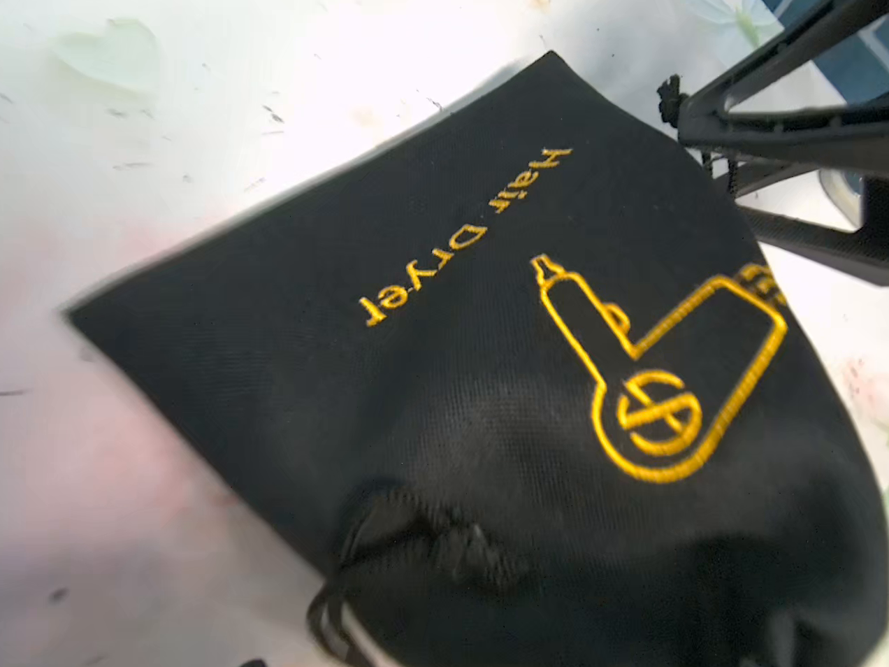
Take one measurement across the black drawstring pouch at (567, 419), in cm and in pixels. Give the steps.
Real size: about 17.1 cm
Edge pixels: (309, 619), (765, 267)
Apparent size = sqrt((765 - 309)^2 + (619 - 267)^2) = 576 px
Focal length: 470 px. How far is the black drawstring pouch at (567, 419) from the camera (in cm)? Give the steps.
Distance from the camera = focal length * real size / apparent size = 470 * 17.1 / 576 = 14.0 cm
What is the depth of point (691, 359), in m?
0.126
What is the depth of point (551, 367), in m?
0.137
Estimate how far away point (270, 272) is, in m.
0.154
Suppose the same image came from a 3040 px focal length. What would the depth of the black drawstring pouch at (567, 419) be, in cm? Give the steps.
Distance from the camera = focal length * real size / apparent size = 3040 * 17.1 / 576 = 90.3 cm
